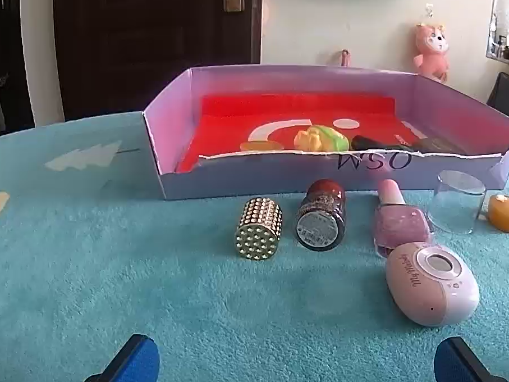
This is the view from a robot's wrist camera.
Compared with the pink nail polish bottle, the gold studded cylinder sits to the left in the photo.
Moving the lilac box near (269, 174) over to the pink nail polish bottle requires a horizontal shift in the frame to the right.
